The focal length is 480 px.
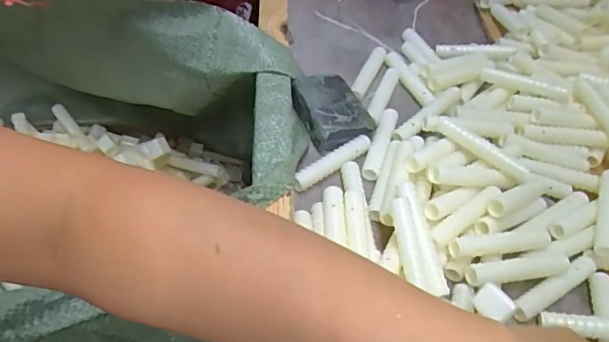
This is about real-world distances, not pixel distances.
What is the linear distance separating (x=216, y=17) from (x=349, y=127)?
158mm

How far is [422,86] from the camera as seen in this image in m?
0.452

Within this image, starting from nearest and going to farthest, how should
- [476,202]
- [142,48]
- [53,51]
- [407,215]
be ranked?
[407,215]
[476,202]
[142,48]
[53,51]

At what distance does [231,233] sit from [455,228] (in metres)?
0.187

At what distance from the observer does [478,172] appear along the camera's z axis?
1.240 ft

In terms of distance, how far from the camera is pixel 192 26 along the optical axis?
439mm

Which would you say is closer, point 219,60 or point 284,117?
point 284,117

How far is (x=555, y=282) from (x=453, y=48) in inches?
10.27

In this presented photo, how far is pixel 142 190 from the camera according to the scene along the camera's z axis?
0.226 meters

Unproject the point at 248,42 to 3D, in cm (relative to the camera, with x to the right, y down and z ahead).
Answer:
(-5.0, -11.3, 42.0)

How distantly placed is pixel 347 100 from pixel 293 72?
5.4 centimetres

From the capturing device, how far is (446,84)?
0.450 m

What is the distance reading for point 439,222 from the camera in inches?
13.39

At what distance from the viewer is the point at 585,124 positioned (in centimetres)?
42.2

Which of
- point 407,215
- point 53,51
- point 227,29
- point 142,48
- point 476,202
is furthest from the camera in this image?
point 53,51

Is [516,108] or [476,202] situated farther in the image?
[516,108]

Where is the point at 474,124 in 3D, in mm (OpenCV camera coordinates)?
(148, -41, 414)

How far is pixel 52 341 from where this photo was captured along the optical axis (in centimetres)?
40.4

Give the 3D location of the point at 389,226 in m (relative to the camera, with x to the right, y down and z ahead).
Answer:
(0.061, 0.040, 0.341)

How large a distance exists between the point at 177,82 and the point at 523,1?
428 mm

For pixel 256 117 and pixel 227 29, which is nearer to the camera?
pixel 256 117

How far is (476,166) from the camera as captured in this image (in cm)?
38.2

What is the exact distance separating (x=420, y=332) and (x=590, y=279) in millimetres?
226
